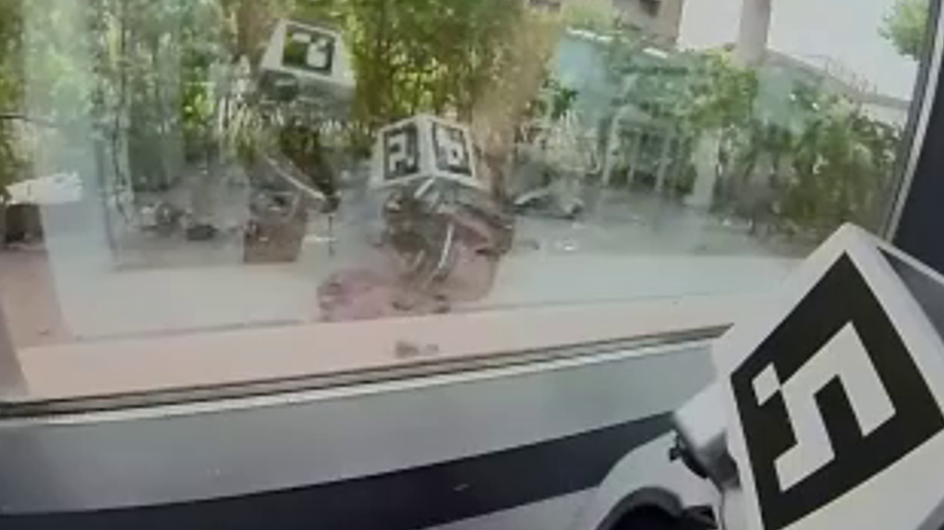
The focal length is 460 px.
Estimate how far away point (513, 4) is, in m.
0.23
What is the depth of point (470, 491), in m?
0.24
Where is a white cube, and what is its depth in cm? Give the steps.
Position in the image: (421, 147)
Edges: (376, 152), (476, 152)
Span in the image = 476 - 376 = 100 px
Real span ≈ 5.7 cm
Distance from the camera = focal length × real span / span in the image = 460 × 5.7 / 100 = 26.2 cm
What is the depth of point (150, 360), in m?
0.23
